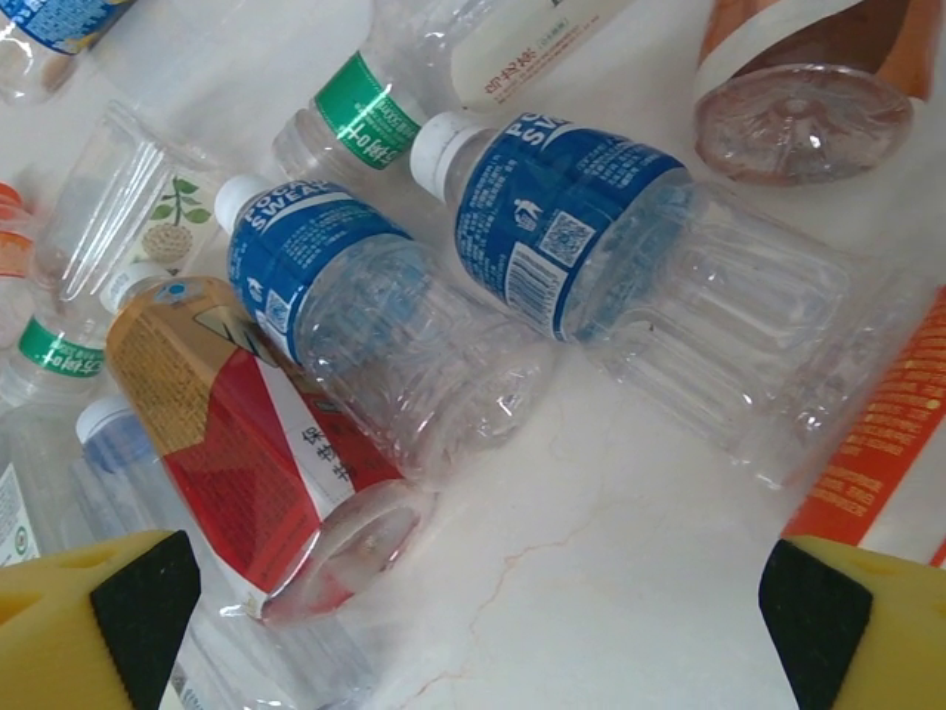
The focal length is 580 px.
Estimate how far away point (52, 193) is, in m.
0.396
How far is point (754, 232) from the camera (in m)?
0.150
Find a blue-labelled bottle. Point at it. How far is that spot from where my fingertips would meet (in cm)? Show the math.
Where the fingertips would meet: pixel (478, 562), depth ≈ 9.4 cm
Blue-labelled bottle: pixel (438, 376), depth ≈ 17.6 cm
Ahead = object depth - fingertip depth = 17.6 - 9.4 = 8.2 cm
Right of the fingertips ≈ -1.1 cm
Down from the fingertips ≈ -2.7 cm
Total distance = sqrt(ahead^2 + right^2 + down^2) = sqrt(8.2^2 + (-1.1)^2 + (-2.7)^2) = 8.7 cm
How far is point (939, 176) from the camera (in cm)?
17.3
